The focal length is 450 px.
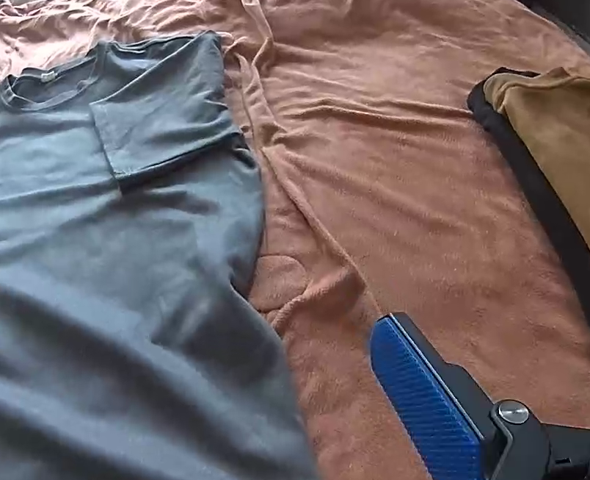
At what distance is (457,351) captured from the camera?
1.019 ft

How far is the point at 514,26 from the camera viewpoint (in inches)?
21.65

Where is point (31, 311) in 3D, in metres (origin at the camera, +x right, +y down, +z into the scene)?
(-0.225, 0.068, 0.351)

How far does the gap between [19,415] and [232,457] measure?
16.5 cm

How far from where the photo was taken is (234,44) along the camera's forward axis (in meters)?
0.590

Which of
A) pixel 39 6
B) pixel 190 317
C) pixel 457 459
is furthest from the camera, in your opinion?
pixel 39 6

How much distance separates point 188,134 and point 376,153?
0.658 ft

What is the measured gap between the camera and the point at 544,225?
351 mm

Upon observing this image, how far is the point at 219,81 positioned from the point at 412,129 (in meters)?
0.236

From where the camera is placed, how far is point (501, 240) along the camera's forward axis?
358mm

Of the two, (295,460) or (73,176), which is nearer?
(295,460)

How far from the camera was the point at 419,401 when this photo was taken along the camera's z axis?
3.84 inches

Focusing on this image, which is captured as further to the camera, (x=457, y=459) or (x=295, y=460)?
(x=295, y=460)

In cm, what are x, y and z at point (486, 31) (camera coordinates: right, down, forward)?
(28.0, -26.7, 54.8)

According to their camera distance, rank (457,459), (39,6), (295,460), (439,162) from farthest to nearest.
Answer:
1. (39,6)
2. (439,162)
3. (295,460)
4. (457,459)

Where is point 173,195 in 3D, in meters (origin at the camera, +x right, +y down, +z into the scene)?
(-0.116, -0.042, 0.430)

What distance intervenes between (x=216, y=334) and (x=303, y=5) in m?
0.494

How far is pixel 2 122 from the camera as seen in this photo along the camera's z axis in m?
0.568

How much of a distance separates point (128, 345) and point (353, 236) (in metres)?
0.196

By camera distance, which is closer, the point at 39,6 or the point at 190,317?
the point at 190,317

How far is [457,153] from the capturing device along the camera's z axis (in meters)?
0.422

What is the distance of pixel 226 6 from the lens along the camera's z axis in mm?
634

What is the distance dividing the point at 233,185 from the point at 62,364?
223mm
